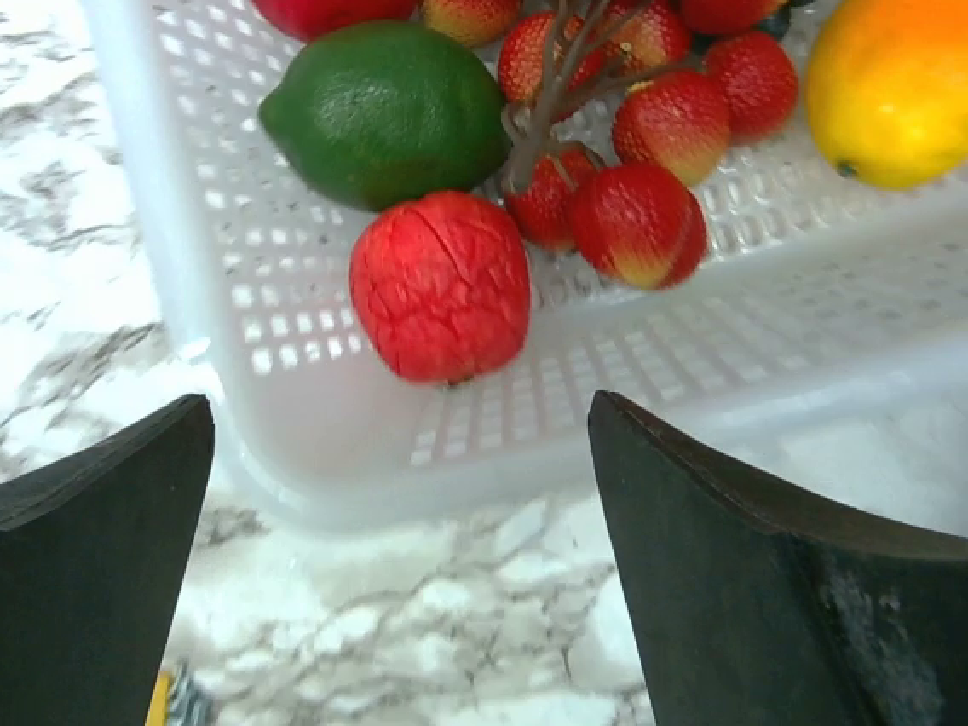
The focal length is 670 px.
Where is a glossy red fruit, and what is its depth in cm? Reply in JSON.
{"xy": [440, 266], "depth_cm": 21.7}
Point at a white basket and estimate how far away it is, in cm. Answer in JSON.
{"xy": [720, 367], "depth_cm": 18.4}
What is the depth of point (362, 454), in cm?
19.8
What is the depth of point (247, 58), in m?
0.244
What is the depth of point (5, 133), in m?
0.324
